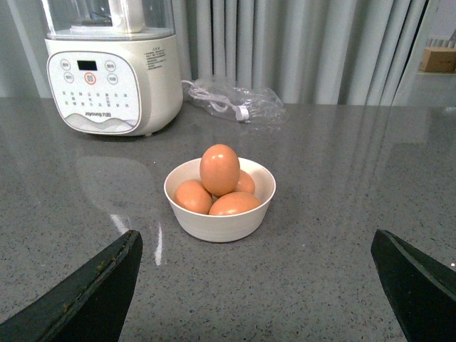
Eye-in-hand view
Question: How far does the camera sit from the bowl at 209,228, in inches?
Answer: Maybe 10.6 in.

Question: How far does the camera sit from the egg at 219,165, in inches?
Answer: Maybe 11.2 in.

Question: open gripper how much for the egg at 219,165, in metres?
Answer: The egg at 219,165: about 0.041 m.

